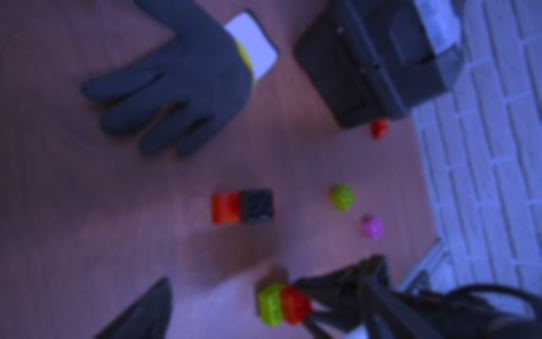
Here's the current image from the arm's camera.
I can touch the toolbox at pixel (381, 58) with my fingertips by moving 164mm right, 104mm up and 251mm forward.
